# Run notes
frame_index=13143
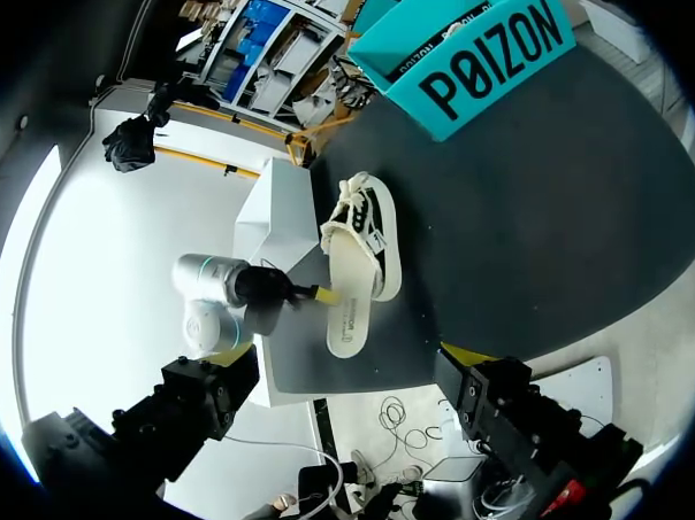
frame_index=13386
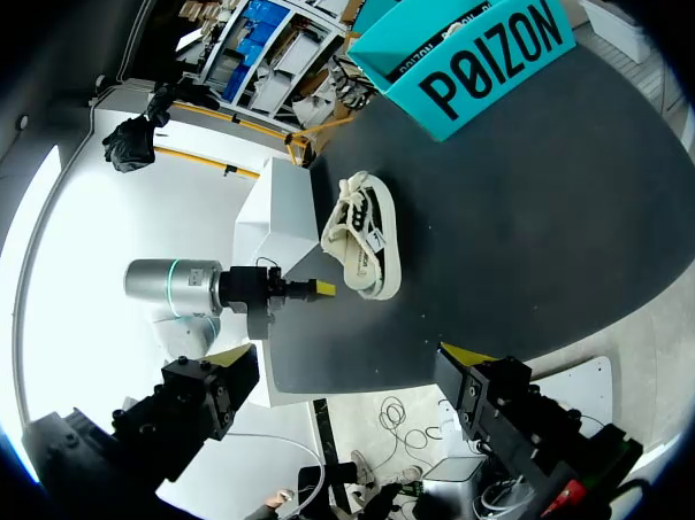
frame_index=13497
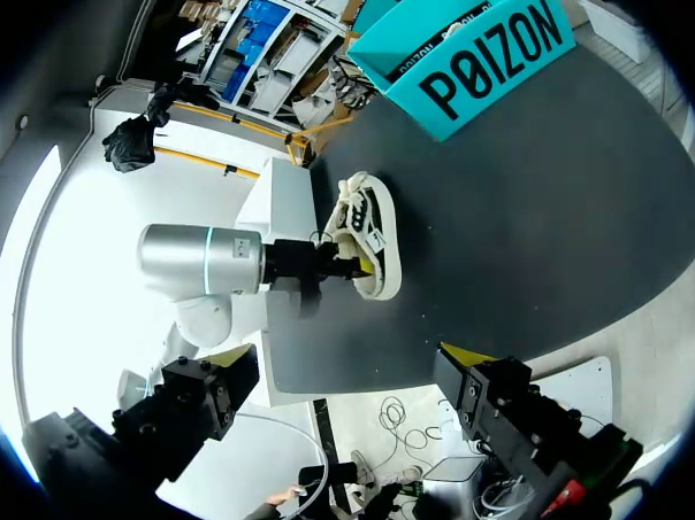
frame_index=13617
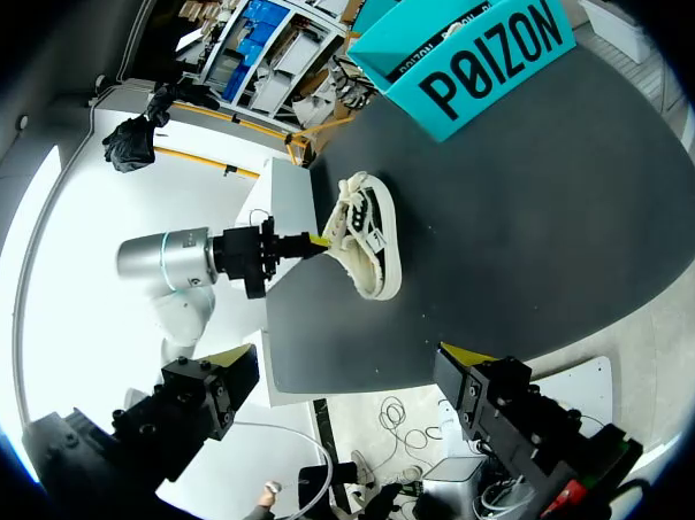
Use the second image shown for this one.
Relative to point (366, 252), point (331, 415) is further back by 1.2 metres.
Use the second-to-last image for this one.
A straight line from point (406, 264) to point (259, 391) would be 1.2 metres long.
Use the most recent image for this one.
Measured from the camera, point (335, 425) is 1.5 metres away.
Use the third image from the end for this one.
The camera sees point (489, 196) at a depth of 0.3 metres.
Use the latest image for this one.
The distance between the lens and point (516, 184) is 0.3 metres.
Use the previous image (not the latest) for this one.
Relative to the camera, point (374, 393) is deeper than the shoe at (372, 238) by 0.9 metres.
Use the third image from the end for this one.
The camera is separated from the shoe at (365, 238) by 0.4 metres.
